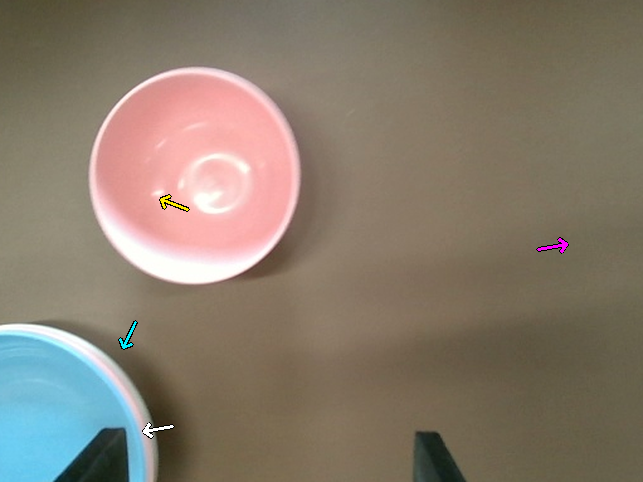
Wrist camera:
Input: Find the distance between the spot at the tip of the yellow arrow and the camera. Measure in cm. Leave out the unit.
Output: 34.6
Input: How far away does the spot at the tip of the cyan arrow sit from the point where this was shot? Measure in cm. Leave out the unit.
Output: 37.2
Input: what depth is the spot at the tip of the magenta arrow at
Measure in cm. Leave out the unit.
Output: 35.6
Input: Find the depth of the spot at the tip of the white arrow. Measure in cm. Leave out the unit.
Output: 34.1
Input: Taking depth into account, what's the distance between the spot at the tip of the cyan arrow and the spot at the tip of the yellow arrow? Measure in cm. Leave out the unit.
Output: 12.3
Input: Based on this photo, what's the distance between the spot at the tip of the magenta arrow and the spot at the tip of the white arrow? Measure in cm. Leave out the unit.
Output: 33.5
